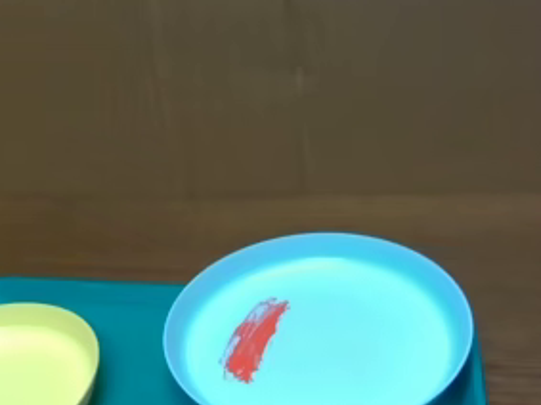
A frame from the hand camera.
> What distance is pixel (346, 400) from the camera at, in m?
0.359 m
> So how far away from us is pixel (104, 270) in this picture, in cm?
54.7 cm
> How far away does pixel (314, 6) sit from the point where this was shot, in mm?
586 mm
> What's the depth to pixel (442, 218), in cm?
57.5 cm
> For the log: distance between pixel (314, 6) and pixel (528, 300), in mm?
311 mm
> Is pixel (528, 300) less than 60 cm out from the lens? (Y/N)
Y
